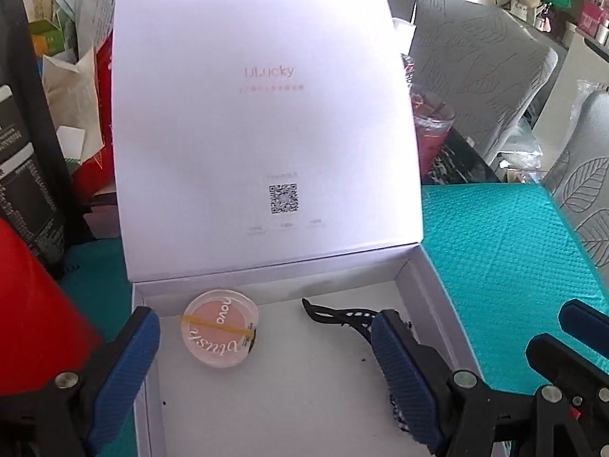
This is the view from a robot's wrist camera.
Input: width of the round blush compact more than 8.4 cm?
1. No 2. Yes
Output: 1
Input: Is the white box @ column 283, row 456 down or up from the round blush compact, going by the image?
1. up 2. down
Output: 2
